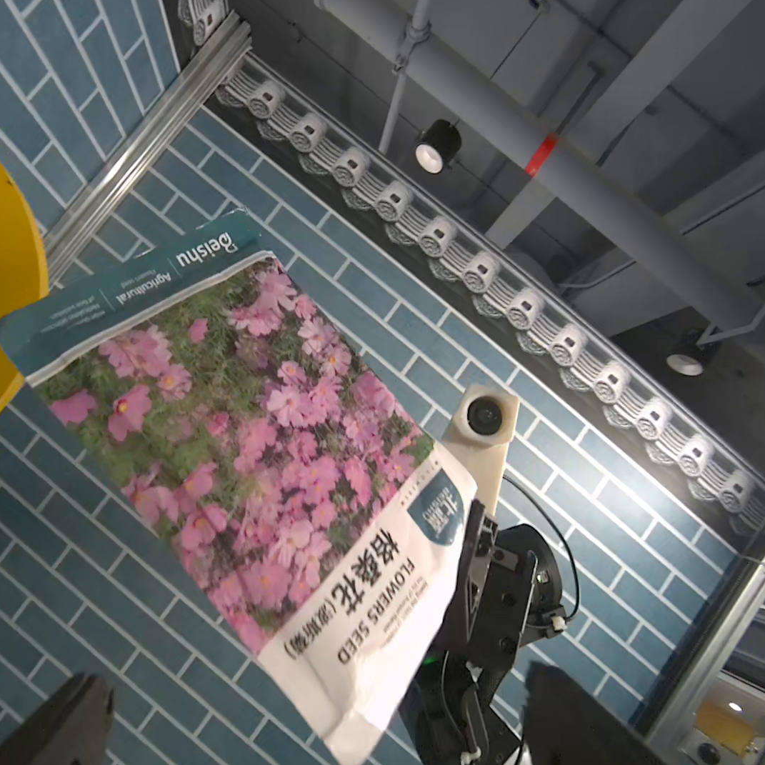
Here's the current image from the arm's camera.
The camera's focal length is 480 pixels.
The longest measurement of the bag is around 16.2 centimeters.
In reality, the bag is 9.4 centimeters wide.
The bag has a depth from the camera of 15.6 centimeters.
